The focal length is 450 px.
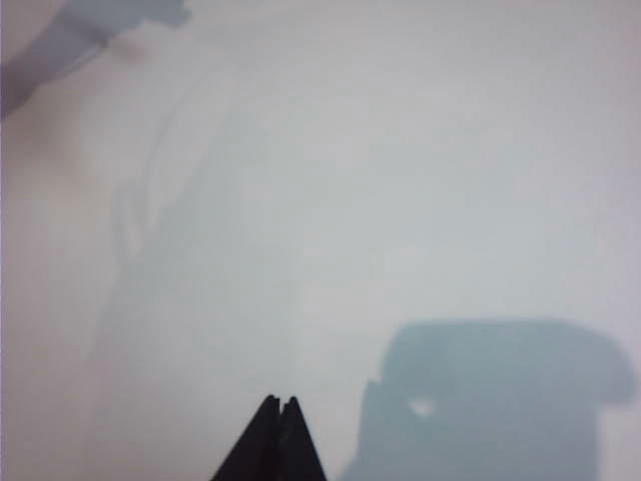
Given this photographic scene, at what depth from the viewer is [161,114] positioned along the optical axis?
0.32 meters

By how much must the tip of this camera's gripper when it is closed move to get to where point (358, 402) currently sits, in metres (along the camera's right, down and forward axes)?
(0.021, 0.027, 0.083)

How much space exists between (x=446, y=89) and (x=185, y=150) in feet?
0.53

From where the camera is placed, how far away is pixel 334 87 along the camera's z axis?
269 mm

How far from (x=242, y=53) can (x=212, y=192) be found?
116mm

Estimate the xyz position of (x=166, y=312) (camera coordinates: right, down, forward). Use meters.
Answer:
(-0.081, 0.037, 0.233)

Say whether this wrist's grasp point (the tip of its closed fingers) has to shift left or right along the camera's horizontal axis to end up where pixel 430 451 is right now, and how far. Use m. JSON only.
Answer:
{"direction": "right", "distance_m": 0.046}

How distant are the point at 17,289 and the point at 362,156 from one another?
226 millimetres

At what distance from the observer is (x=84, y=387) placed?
0.23 metres

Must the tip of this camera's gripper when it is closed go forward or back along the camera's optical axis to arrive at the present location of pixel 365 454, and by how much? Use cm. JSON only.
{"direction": "forward", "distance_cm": 7.3}

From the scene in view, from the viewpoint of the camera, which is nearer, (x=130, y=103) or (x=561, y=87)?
(x=561, y=87)

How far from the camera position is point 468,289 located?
185 millimetres

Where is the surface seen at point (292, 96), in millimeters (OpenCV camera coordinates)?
(-20, -87, 277)

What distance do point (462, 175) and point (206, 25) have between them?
0.813 ft

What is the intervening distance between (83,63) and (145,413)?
0.32m

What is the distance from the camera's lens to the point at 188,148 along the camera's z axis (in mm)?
288

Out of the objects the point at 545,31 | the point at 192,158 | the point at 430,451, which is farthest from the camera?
the point at 192,158

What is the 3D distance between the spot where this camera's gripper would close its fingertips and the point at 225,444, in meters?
0.11

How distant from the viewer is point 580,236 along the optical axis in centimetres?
17.9

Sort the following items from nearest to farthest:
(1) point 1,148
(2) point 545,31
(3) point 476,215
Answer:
(3) point 476,215
(2) point 545,31
(1) point 1,148

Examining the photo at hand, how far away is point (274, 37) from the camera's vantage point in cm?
31.2

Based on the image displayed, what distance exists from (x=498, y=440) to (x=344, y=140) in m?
0.16

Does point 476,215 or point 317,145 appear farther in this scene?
point 317,145

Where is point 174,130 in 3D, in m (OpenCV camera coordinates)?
(-0.100, -0.072, 0.302)

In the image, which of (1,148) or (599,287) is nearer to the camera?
(599,287)

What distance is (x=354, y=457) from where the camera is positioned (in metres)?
0.17

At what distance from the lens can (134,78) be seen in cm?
35.0
